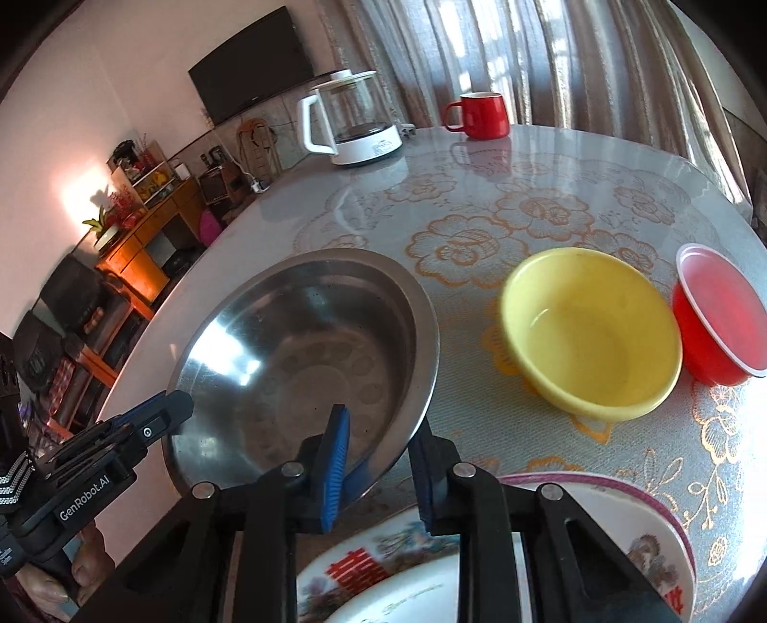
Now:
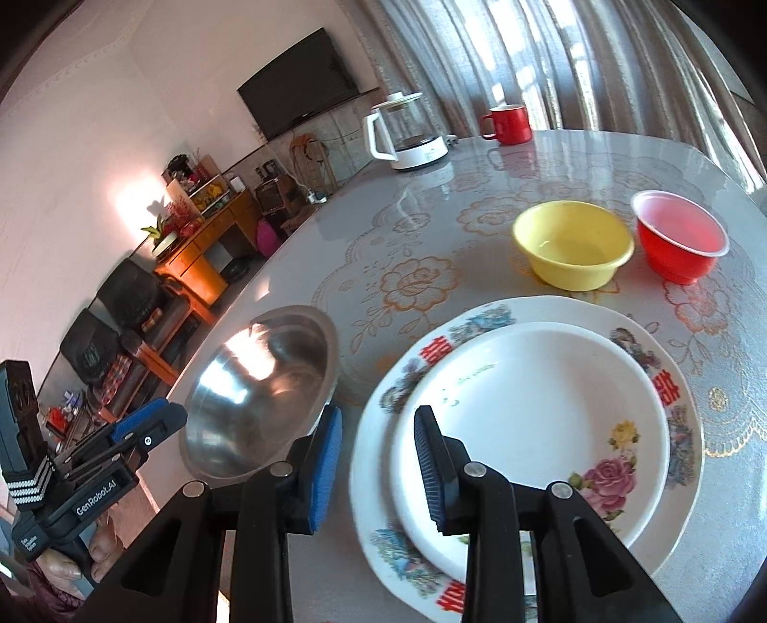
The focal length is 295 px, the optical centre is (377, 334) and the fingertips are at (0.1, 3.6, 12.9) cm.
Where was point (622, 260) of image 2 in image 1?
[663, 397]
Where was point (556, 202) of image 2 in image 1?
[565, 248]
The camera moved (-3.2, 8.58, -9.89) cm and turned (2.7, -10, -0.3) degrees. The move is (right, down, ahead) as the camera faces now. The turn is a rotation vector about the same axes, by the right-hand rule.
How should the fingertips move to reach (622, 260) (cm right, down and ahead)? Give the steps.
Same point in image 1: (663, 397)
Lens distortion: too large to triangulate
Depth by eye ≈ 16.0 cm
Right of the camera ≈ 18.6 cm
Down from the camera ≈ -5.6 cm
Offset = (right, down, depth) - fingertips = (18.6, -5.6, 16.0) - (0.1, 3.6, 12.9) = (18.5, -9.2, 3.1) cm
Is that point where the fingertips would close? no
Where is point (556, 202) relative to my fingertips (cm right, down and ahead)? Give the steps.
Same point in image 1: (565, 248)
Lens distortion: too large to triangulate
Depth by eye ≈ 23.4 cm
Right of the camera ≈ 18.0 cm
Down from the camera ≈ -13.3 cm
Offset = (right, down, depth) - fingertips = (18.0, -13.3, 23.4) - (0.1, 3.6, 12.9) = (17.9, -16.9, 10.5) cm
Is that point where the fingertips would close? no
